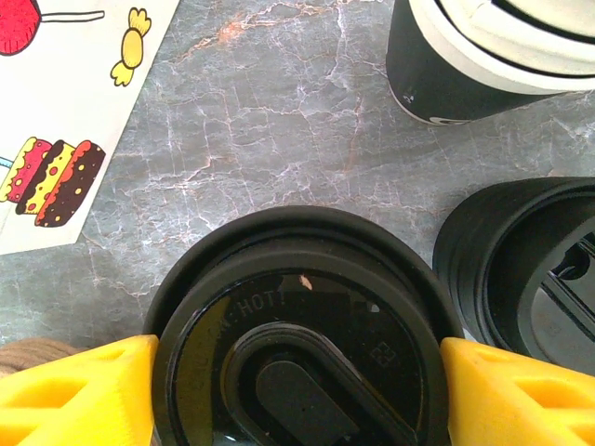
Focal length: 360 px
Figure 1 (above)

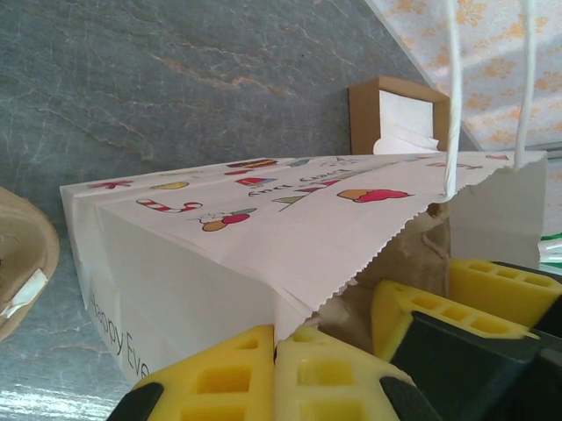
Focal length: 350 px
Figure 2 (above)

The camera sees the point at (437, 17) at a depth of 589 millimetres.
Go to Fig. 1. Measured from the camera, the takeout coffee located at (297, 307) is 84 millimetres away.
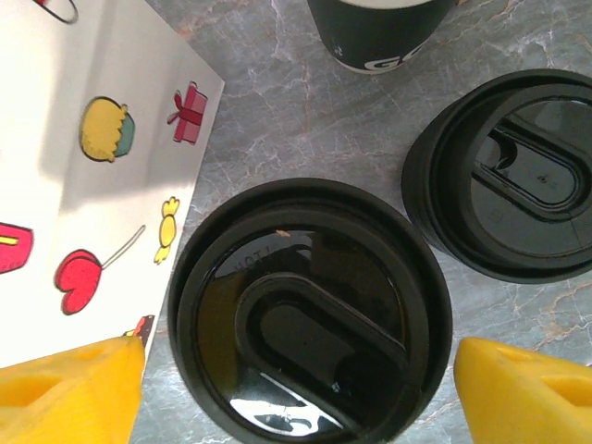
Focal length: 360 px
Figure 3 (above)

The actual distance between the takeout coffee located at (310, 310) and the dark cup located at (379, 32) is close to 115 millimetres.
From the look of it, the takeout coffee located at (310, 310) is 105 millimetres from the camera.
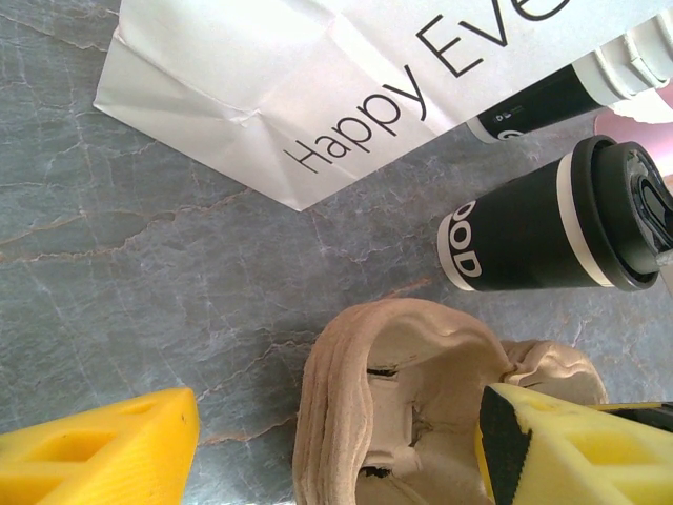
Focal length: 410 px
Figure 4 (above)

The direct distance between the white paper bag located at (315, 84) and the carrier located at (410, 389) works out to 155 millimetres.
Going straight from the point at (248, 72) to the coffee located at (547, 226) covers 174 millimetres.
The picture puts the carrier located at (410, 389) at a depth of 215 millimetres.
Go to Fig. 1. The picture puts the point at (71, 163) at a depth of 182 millimetres.
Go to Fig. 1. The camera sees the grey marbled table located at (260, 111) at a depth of 204 millimetres.
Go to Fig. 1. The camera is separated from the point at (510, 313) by 132 millimetres.
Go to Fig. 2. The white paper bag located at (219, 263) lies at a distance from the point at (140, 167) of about 262 millimetres.
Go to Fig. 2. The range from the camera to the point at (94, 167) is 307 millimetres.
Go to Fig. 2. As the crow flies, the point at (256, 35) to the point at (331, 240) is 387 millimetres.
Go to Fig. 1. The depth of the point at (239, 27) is 203 millimetres.
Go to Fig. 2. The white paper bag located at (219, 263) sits 104 millimetres from the camera.
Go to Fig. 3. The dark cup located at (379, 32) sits 147 millimetres from the camera.
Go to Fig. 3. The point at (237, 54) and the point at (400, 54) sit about 101 millimetres from each other.
